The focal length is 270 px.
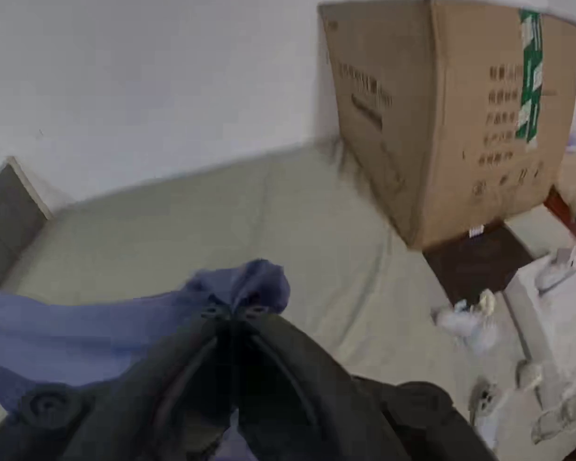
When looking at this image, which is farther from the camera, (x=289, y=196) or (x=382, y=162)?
(x=289, y=196)

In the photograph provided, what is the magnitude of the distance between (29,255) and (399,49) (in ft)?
4.99

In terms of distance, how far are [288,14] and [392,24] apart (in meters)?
0.50

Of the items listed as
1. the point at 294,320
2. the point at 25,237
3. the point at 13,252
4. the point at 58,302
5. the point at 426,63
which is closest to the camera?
the point at 426,63

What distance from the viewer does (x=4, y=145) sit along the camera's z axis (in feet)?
2.42

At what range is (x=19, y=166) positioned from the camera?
823 mm

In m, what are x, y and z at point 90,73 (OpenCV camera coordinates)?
(-0.714, -0.570, 0.669)

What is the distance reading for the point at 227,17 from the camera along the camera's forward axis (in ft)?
2.16

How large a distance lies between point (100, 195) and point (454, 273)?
1.38 meters

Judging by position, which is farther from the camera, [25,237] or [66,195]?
[66,195]

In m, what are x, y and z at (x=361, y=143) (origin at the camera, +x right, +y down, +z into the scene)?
(0.243, -0.266, 0.808)

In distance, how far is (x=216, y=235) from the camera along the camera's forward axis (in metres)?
0.75

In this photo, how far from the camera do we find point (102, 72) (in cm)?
68.1

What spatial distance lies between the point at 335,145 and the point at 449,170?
592mm

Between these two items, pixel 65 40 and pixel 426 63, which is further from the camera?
pixel 65 40

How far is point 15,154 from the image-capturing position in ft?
2.58

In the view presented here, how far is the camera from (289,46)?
2.505 ft

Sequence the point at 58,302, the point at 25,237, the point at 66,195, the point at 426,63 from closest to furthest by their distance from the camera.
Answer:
the point at 426,63 → the point at 58,302 → the point at 25,237 → the point at 66,195

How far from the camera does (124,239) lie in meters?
0.80

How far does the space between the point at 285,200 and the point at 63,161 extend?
1030mm

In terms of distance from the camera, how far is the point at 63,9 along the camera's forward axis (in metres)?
0.46

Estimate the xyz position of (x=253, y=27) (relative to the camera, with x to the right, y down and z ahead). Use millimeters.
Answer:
(-83, -662, 700)

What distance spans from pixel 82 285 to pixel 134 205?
41.2cm
